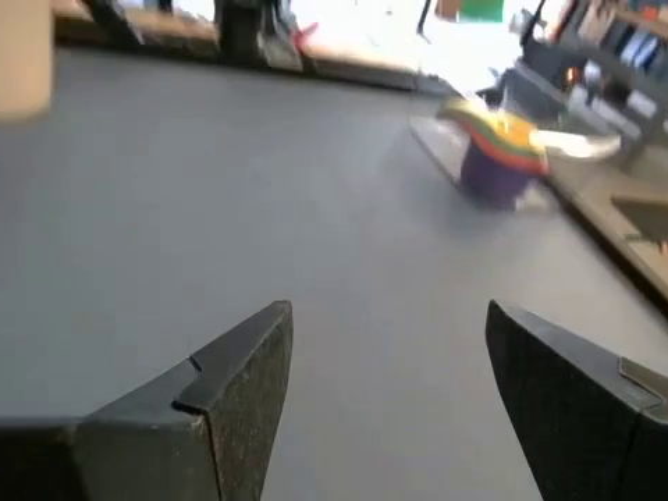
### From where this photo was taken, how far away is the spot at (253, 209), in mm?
410 mm.

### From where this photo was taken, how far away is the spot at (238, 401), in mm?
70 mm.

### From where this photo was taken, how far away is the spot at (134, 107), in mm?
503 mm.

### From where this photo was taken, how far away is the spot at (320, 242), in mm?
395 mm.

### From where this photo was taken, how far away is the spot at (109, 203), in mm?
375 mm.

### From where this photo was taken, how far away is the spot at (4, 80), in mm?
419 mm.

